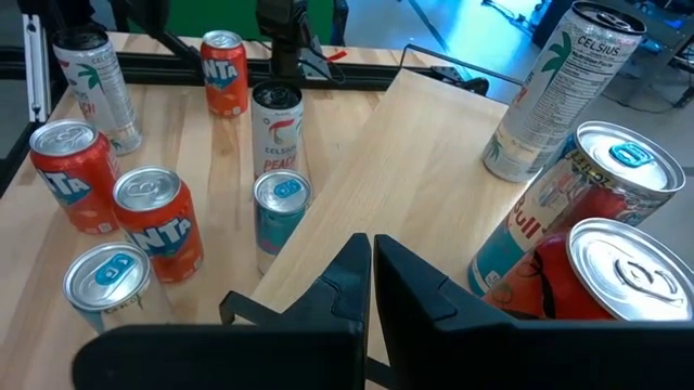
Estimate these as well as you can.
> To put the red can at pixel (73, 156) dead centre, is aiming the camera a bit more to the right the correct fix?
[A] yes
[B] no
B
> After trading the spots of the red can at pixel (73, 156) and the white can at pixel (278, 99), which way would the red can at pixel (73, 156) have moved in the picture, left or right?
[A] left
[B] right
B
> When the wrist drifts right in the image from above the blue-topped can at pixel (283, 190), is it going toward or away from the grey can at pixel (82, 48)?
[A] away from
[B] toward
A
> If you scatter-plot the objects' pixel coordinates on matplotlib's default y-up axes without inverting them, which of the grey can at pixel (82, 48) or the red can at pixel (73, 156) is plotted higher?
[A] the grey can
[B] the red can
B
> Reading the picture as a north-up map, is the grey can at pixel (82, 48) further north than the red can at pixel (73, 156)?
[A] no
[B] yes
B
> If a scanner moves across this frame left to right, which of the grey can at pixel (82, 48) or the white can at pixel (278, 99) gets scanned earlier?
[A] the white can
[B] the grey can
B
